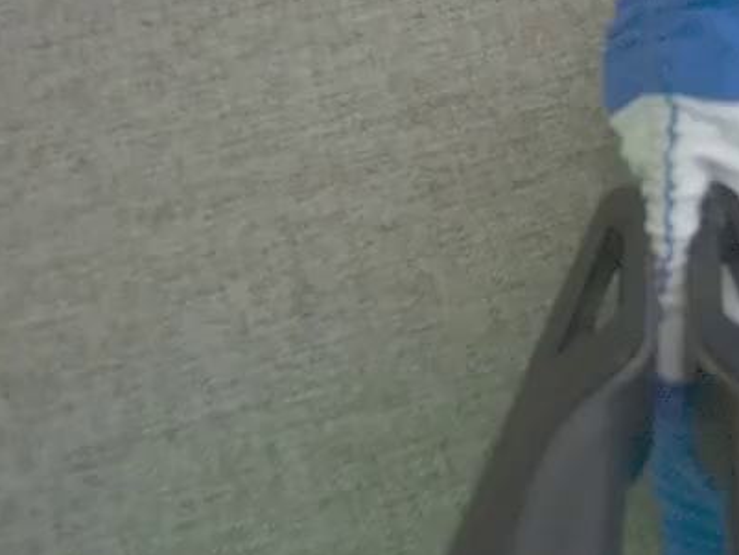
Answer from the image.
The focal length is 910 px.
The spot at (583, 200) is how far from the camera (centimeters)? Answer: 11.6 centimeters
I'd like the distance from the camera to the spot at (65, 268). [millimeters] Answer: 133 millimeters
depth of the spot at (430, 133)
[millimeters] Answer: 123 millimeters
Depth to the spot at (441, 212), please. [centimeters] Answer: 12.1 centimeters
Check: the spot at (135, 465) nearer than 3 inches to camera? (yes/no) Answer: No
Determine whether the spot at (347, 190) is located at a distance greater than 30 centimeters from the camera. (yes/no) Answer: No
